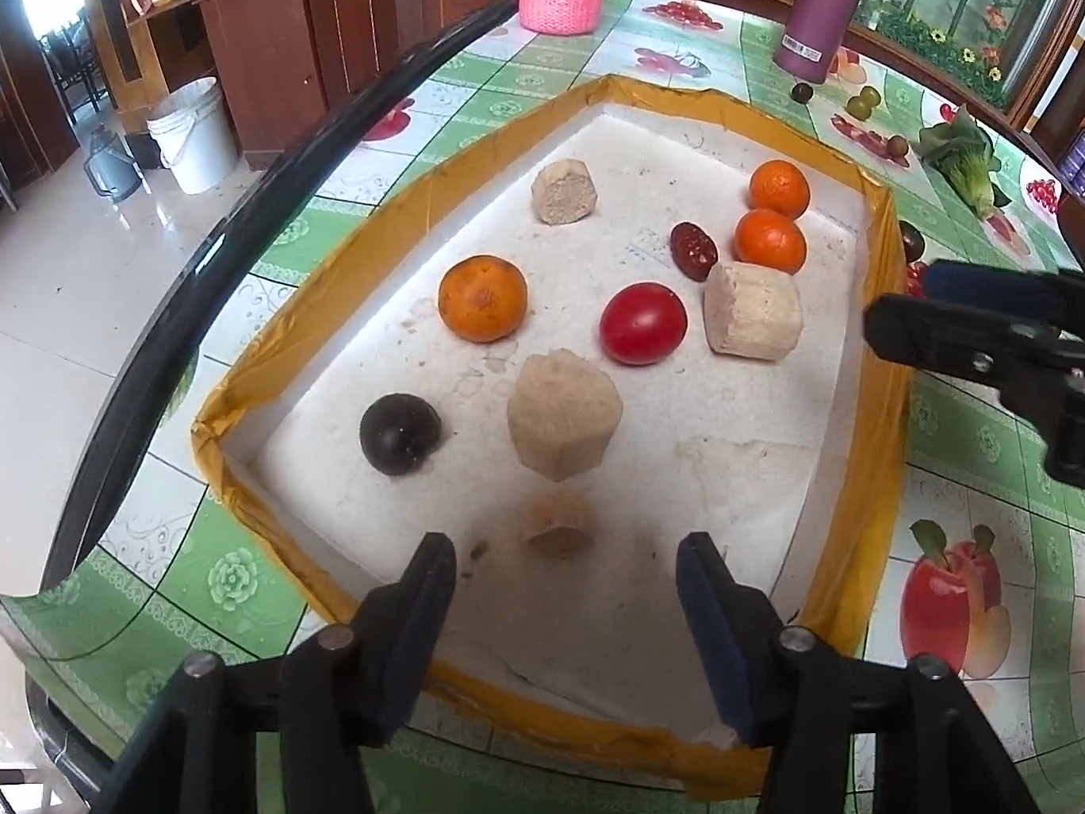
the red tomato width estimate:
3.2 centimeters
depth at the red tomato:
16.5 centimeters
the dark plum camera distance:
14.1 centimeters
depth of the red date:
19.9 centimeters
